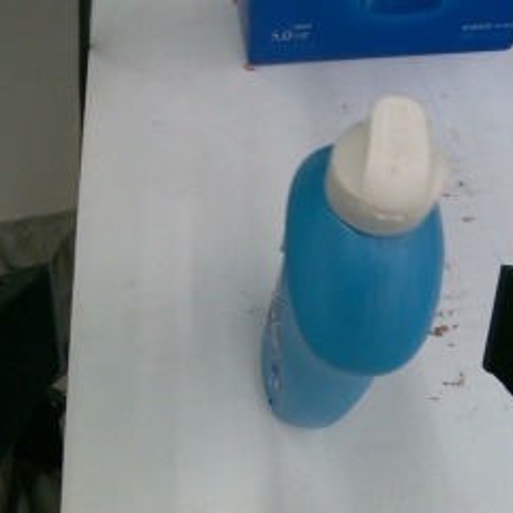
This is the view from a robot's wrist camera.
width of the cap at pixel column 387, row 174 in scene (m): 0.032
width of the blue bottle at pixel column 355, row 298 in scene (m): 0.049
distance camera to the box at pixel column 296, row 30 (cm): 39.3
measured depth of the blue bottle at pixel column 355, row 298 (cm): 13.8
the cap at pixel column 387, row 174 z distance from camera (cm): 12.2
